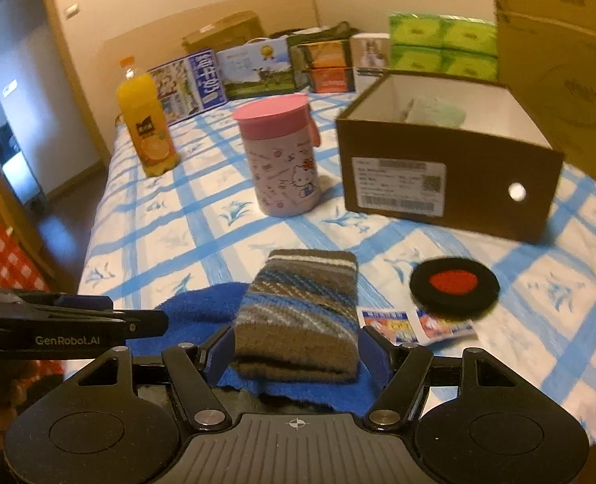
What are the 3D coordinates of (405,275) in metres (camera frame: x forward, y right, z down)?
(0.273, 0.104, 0.031)

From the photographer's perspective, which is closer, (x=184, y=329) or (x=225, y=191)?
(x=184, y=329)

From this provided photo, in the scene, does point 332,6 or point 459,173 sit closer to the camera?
point 459,173

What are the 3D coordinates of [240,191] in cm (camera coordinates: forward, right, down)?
(45.0, -8.7, -7.8)

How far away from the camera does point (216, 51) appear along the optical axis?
4.216 ft

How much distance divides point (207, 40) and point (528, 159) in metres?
1.593

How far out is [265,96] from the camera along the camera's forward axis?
947 mm

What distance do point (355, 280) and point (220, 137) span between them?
0.556 meters

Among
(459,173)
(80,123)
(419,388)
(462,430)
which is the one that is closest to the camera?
(462,430)

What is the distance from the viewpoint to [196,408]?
0.058 m

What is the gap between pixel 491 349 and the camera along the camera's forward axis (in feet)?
0.638

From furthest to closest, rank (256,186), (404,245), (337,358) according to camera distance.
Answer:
(256,186) → (404,245) → (337,358)

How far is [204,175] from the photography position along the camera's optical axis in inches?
20.57

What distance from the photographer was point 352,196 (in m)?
0.346

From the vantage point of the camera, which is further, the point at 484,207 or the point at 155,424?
the point at 484,207

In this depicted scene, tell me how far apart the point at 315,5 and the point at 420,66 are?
1.542m

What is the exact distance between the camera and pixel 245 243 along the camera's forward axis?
0.352 meters

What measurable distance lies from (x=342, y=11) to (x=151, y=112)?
5.002ft

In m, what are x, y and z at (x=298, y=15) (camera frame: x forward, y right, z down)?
(1.542, 0.004, -1.490)

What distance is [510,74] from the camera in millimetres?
411

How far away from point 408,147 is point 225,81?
0.922 m

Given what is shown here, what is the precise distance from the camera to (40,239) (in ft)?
5.869

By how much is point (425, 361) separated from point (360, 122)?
0.255 meters
